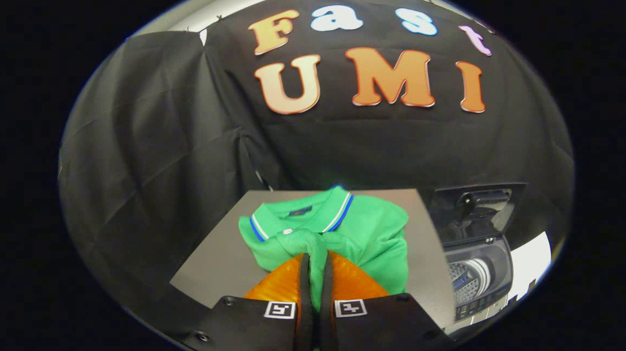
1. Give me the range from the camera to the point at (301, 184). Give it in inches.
About 40.4 inches
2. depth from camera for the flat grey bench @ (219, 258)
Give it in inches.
About 10.5 inches
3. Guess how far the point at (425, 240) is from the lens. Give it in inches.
About 9.2 inches
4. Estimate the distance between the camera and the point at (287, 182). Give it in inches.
About 41.2 inches
